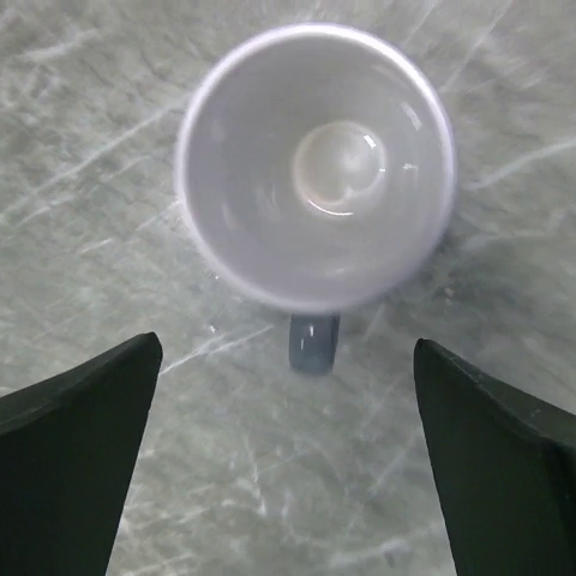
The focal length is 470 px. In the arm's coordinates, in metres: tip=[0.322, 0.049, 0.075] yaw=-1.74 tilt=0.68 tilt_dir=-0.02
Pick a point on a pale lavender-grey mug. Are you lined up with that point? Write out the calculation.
Pale lavender-grey mug: pixel (316, 168)
Spot straight below the gripper: (285, 346)
Gap right in the picture ≈ 0.002 m
Gap up in the picture ≈ 0.057 m
Picture right, in the arm's axes = (cos(yaw), sin(yaw)) = (cos(-1.74), sin(-1.74)) = (-0.168, -0.986)
Picture up, in the arm's axes = (-sin(yaw), cos(yaw)) = (0.986, -0.168)
Move = gap right × picture right + gap up × picture up = 0.002 × (-0.168, -0.986) + 0.057 × (0.986, -0.168) = (0.056, -0.012) m
New position = tip + move = (0.322, 0.049) + (0.056, -0.012) = (0.378, 0.037) m
Length of the move = √(0.056² + (-0.012)²) = 0.057 m
Lined up (within 0.02 m)? 0.057 ≥ 0.02, so no
